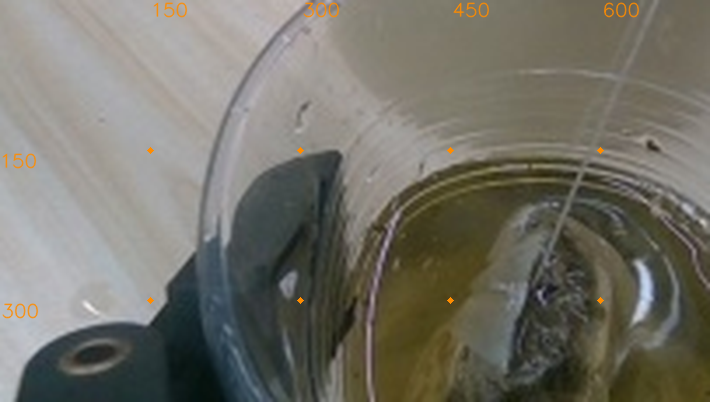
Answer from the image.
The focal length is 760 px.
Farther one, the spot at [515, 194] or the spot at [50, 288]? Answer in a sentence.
Between the spot at [515, 194] and the spot at [50, 288], the object deeper in the scene is the spot at [50, 288].
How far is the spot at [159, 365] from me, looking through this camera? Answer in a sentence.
The photo places the spot at [159, 365] at a depth of 70 millimetres.
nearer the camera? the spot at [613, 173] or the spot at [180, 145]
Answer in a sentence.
Comparing the spot at [613, 173] with the spot at [180, 145], the nearer to the camera is the spot at [613, 173].
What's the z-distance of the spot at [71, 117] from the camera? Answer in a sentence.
From the look of it, the spot at [71, 117] is 221 millimetres from the camera.
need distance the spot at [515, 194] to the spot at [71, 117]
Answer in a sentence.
In the real scene, the spot at [515, 194] and the spot at [71, 117] are separated by 132 millimetres, point to point.
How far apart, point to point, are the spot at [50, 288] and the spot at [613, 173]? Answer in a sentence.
The 3D distance between the spot at [50, 288] and the spot at [613, 173] comes to 133 millimetres.
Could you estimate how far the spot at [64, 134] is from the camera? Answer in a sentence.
The camera sees the spot at [64, 134] at a depth of 218 millimetres.
